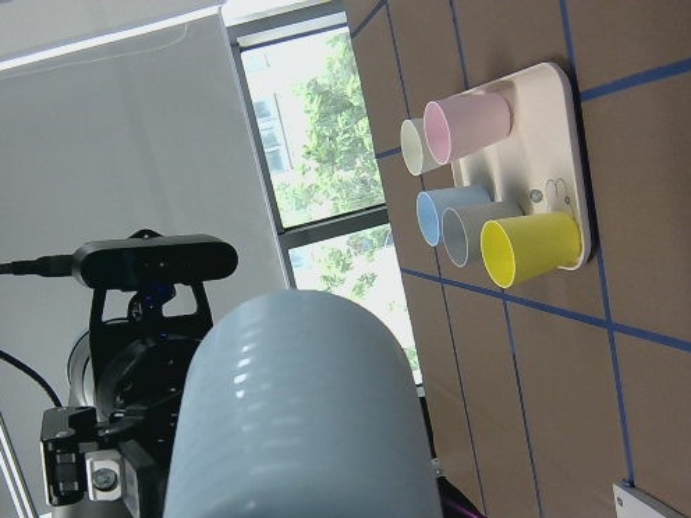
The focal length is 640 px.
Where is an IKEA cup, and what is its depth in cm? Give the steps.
Location: (524, 247)
Edges: (522, 216), (541, 273)
Size in the image = √((541 − 522)² + (273 − 216)²) = 60 px
Physical size ≈ 6.4 cm
Depth = focal length × physical size ÷ size in the image = 640 × 6.4 ÷ 60 = 68.3 cm
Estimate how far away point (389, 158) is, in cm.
126.2
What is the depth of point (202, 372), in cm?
15.3
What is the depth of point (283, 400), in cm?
12.5
